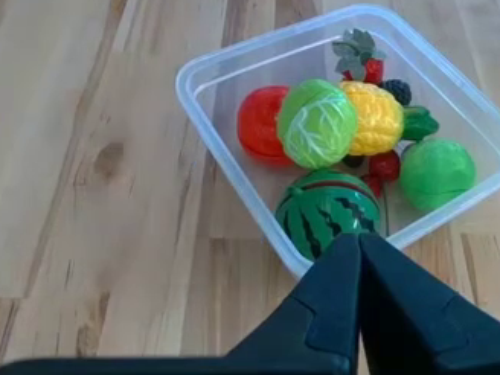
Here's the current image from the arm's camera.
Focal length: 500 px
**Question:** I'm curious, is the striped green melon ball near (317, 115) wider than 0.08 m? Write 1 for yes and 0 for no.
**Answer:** 0

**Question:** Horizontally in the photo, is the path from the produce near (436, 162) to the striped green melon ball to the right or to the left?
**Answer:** left

